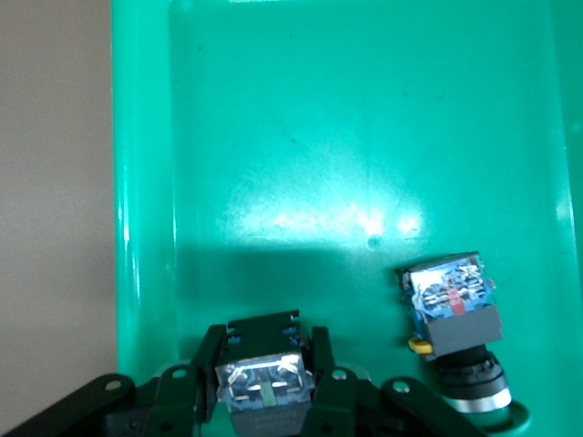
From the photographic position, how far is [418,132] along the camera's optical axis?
0.627 ft

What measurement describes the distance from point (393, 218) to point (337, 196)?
3.2 cm

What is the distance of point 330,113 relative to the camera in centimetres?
19.3

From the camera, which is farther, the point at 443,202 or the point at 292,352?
the point at 443,202

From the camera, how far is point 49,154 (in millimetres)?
195

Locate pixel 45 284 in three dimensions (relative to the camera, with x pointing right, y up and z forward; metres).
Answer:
(-0.135, -0.035, 0.189)

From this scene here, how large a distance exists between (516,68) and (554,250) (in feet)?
0.331

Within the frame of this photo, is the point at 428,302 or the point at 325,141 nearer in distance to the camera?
the point at 428,302

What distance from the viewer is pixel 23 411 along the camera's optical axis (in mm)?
185

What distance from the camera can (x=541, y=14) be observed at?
7.62 inches

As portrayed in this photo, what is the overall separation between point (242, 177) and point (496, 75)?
150 mm

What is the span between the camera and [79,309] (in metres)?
0.188

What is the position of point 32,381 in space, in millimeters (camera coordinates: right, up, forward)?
(-139, -86, 186)

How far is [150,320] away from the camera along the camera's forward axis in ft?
0.563

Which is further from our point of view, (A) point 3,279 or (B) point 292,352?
(A) point 3,279

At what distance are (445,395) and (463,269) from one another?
0.060m

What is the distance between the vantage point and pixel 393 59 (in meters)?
0.194

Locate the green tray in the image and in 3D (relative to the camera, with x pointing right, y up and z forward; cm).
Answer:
(147,182), at (-7.4, 1.9, 17.7)
